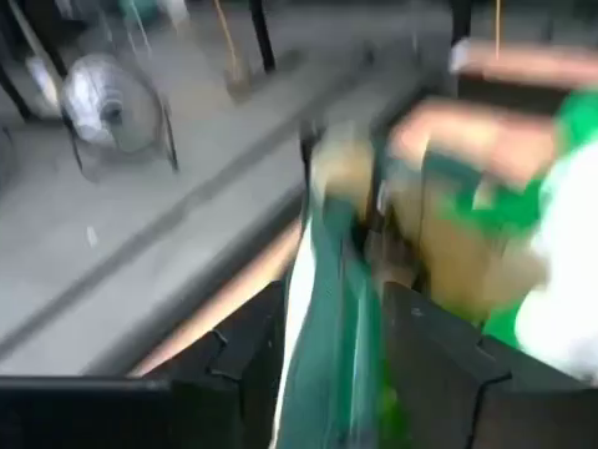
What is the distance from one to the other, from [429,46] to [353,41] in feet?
2.034

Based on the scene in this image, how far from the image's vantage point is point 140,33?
399.8cm

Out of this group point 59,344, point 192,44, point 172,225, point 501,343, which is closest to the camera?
point 501,343

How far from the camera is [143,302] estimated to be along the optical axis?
1.504 meters

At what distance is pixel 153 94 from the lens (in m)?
2.016

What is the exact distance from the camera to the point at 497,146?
430mm

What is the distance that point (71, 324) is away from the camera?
4.851ft

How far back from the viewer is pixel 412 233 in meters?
0.201

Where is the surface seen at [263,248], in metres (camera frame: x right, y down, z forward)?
(-0.032, 0.022, 0.368)

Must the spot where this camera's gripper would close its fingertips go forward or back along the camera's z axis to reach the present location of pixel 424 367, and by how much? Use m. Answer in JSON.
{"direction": "back", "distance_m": 0.031}

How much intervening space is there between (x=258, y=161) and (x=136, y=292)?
901 millimetres

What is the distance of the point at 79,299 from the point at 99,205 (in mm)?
637

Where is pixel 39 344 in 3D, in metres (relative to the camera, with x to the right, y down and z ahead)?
(-0.940, 0.435, 1.433)

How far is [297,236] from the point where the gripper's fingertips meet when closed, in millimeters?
274

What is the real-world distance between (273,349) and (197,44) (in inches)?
159.75

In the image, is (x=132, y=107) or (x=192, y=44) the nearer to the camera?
(x=132, y=107)

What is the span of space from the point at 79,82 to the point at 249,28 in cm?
205.8

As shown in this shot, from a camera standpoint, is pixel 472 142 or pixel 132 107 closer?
pixel 472 142

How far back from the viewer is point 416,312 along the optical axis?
0.084m

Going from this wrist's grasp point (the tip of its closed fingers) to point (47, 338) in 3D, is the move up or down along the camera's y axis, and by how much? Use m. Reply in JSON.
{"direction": "down", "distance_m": 0.397}

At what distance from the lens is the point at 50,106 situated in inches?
111.92

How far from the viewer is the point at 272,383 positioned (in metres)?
0.081

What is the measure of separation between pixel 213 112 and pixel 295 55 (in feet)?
2.941

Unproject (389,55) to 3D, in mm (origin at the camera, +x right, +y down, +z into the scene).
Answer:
(612, -1144, 2739)

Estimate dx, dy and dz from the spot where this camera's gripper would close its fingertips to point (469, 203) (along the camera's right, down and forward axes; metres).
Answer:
(0.070, -0.030, 0.079)

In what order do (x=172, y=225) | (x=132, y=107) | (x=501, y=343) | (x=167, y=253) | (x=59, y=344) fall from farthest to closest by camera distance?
(x=132, y=107) → (x=172, y=225) → (x=167, y=253) → (x=59, y=344) → (x=501, y=343)

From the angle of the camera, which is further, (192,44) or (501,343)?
(192,44)
